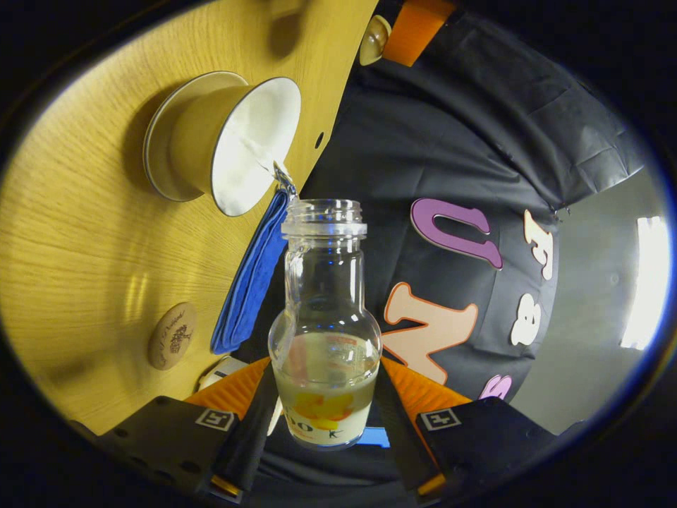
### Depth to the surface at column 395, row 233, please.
The image puts the surface at column 395, row 233 at a depth of 24.4 in.

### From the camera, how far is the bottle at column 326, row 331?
Looking through the camera, the bottle at column 326, row 331 is about 3.6 in away.

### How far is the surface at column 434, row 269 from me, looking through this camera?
The depth of the surface at column 434, row 269 is 24.0 in.

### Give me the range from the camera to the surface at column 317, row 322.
Along the camera's viewing axis, the surface at column 317, row 322 is 3.6 in out.

